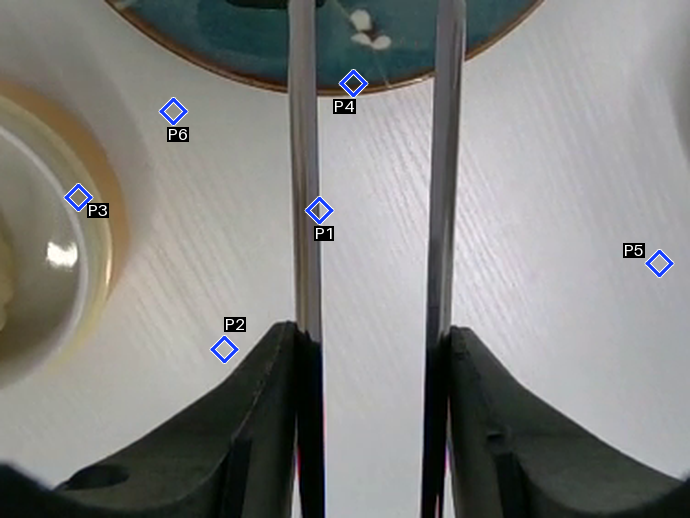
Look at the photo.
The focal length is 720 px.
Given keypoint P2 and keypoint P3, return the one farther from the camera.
keypoint P2
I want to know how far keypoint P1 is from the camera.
0.307 meters
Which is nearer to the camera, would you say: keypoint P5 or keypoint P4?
keypoint P4
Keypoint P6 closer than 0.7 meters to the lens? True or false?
true
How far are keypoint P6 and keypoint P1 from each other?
0.072 meters
